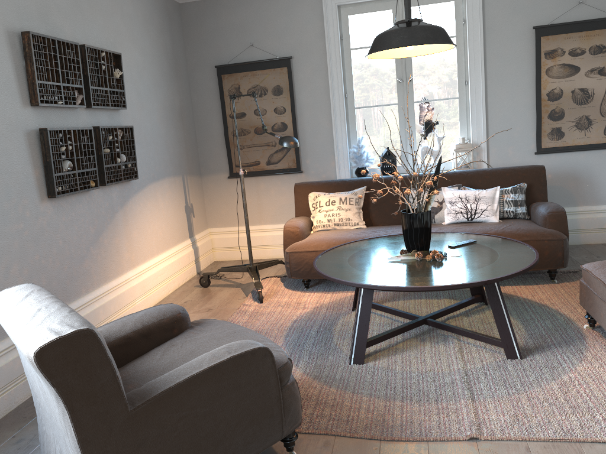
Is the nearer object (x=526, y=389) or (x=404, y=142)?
(x=526, y=389)

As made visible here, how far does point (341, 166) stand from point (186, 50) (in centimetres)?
197

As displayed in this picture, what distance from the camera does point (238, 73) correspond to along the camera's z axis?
5.21 metres

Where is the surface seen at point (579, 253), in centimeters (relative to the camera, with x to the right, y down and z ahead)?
(243, 27, 462)

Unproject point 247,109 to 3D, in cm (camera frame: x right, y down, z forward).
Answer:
(-56, -115, 527)

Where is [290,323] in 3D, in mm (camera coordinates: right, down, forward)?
(-81, 665, 3505)

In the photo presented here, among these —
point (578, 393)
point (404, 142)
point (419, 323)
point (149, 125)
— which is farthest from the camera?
point (404, 142)

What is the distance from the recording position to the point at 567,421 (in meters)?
2.16

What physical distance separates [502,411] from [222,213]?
383 centimetres

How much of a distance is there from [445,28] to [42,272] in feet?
13.0

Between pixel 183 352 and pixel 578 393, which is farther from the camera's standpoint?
pixel 578 393

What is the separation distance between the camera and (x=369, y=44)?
16.5 ft

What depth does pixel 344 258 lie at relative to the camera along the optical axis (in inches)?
128

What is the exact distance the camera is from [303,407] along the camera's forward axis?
2.46 metres

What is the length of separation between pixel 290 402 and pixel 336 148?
3532mm

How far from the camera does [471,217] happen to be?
13.7ft

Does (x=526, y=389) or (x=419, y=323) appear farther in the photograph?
(x=419, y=323)

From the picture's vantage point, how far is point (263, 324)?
11.5 feet

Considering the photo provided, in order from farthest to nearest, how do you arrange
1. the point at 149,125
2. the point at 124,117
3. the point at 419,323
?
the point at 149,125 → the point at 124,117 → the point at 419,323

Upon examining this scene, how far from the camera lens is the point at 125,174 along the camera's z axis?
3974mm

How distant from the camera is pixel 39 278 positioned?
3.04 metres

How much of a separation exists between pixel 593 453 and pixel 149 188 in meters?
3.59

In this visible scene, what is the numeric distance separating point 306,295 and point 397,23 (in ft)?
6.93
